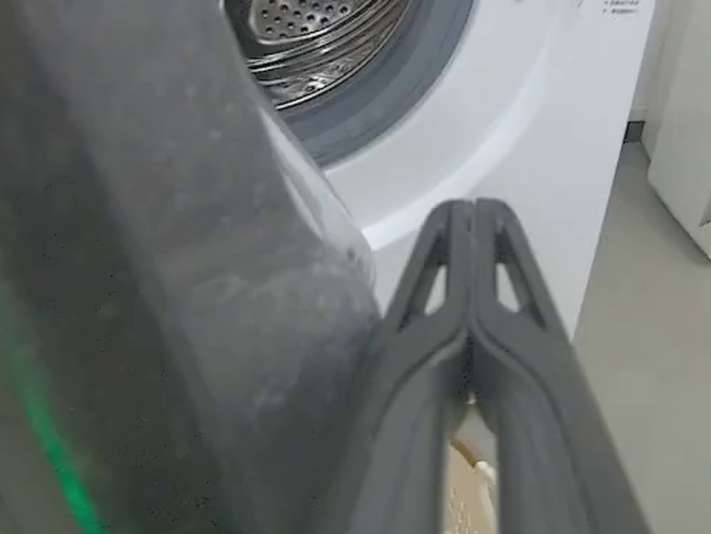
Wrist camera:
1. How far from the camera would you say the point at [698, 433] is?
73.1 centimeters
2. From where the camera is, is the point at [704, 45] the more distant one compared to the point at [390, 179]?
Yes
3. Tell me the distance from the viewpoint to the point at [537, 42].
49.3 centimeters
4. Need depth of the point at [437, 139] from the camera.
54.0 centimeters
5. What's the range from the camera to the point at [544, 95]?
50.3 centimeters
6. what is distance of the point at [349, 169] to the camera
54.8 centimeters
